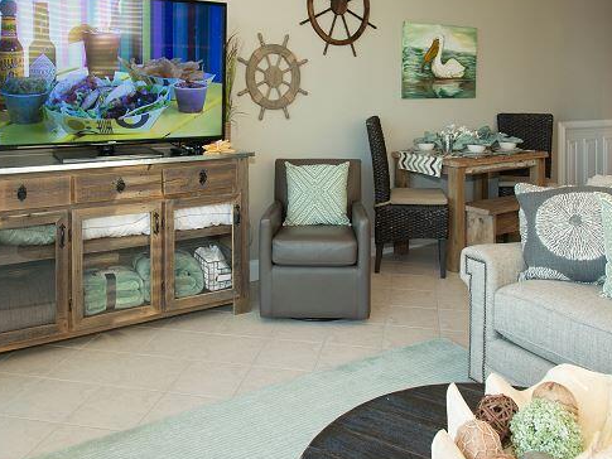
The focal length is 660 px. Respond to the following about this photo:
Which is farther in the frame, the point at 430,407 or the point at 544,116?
the point at 544,116

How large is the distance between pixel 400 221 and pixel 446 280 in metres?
0.52

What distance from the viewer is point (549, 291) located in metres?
2.55

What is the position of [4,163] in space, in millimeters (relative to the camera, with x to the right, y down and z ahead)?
(-1577, -347, 3458)

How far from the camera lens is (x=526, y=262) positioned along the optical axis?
2.79 meters

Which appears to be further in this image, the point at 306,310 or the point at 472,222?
the point at 472,222

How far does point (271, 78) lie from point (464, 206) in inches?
65.8

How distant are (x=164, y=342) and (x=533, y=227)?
6.31 ft

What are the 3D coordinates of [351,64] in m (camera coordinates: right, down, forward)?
(0.34, -1.24, 4.94)

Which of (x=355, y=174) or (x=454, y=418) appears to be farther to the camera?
(x=355, y=174)

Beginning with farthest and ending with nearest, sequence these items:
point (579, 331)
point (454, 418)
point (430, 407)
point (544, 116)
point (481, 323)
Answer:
1. point (544, 116)
2. point (481, 323)
3. point (579, 331)
4. point (430, 407)
5. point (454, 418)

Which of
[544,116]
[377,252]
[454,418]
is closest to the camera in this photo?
[454,418]

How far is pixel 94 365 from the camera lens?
10.4 feet

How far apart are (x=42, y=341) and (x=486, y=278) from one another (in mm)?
2117

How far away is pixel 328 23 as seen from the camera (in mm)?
4764

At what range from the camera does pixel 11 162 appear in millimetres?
3507

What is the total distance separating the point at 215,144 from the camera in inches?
151

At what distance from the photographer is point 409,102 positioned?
5.34 metres

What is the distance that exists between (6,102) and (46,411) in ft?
5.03

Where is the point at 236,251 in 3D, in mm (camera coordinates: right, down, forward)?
(-403, 128, 3847)

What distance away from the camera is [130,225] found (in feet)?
11.4

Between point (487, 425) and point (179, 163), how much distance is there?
2661mm

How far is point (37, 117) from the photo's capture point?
3346 millimetres
